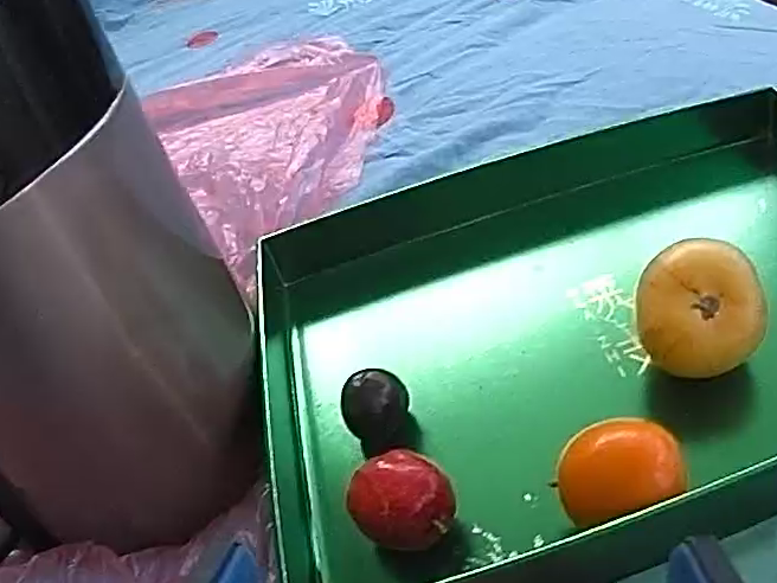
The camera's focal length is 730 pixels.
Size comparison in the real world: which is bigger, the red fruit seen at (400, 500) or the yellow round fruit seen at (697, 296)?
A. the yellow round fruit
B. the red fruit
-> A
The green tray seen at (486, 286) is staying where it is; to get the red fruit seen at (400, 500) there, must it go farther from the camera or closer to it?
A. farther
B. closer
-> A
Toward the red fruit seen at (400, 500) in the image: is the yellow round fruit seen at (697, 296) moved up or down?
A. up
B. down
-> B
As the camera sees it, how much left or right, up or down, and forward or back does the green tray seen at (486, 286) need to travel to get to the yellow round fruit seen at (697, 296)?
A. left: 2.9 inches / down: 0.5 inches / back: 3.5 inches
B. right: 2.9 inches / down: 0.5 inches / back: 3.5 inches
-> B
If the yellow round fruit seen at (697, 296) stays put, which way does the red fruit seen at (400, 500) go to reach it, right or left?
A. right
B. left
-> A
